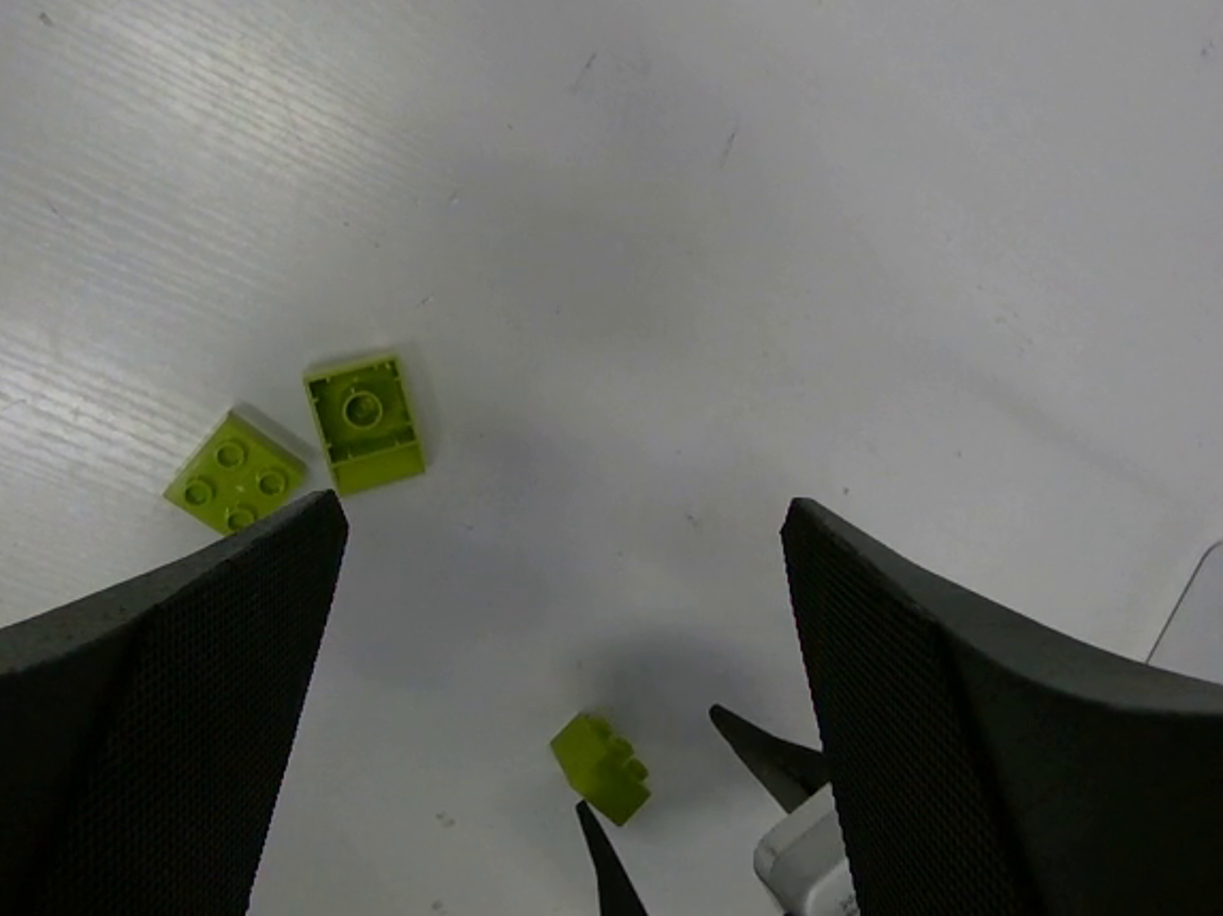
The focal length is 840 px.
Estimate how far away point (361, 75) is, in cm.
28.0
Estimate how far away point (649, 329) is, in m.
0.331
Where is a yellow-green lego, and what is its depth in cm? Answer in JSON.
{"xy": [598, 761], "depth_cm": 32.7}
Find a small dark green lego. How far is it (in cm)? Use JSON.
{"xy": [361, 404], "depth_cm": 28.6}
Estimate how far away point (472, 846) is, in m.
0.349
